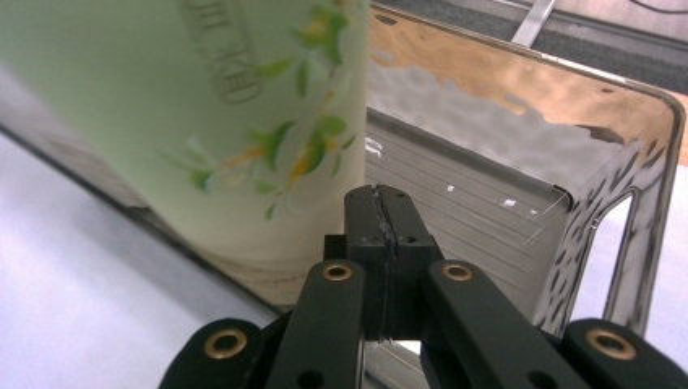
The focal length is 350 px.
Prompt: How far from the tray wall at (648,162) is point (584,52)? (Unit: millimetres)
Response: roughly 1284 mm

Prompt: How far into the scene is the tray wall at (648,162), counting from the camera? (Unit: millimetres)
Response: roughly 139 mm

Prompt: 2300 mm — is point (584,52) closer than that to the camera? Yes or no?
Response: yes

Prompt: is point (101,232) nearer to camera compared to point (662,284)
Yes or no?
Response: no

